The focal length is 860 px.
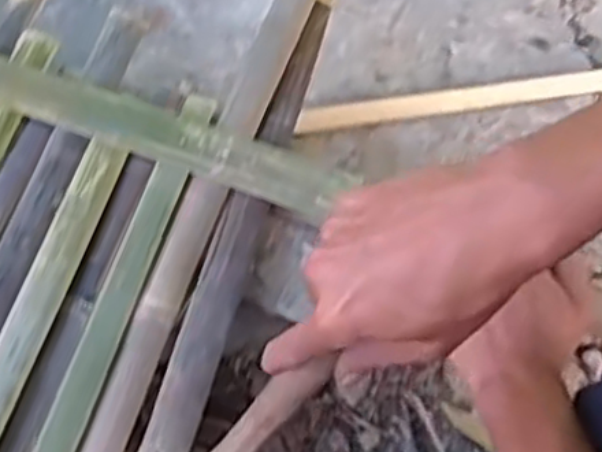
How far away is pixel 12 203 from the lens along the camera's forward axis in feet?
1.99

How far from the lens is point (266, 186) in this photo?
626 millimetres

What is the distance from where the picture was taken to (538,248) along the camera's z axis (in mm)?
408

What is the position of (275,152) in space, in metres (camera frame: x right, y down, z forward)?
(-0.019, -0.054, 0.634)

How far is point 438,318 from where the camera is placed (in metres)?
0.43

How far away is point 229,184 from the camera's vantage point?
62.6 cm

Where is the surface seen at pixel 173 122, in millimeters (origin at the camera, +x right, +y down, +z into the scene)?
(-95, -77, 632)

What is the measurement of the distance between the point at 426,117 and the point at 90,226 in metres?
0.33

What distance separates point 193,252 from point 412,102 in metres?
0.27

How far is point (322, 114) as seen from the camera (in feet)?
2.48

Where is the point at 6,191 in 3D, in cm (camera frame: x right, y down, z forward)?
(-21.5, -2.5, 60.7)

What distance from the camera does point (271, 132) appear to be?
25.65 inches

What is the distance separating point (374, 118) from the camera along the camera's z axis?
772 millimetres

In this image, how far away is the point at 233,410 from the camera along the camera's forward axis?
0.67m

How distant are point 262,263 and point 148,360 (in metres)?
0.12

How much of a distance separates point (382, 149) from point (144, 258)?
0.844 feet

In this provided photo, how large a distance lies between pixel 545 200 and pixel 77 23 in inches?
18.70

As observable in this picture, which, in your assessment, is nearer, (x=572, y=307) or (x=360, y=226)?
(x=360, y=226)

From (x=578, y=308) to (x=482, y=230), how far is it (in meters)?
0.25
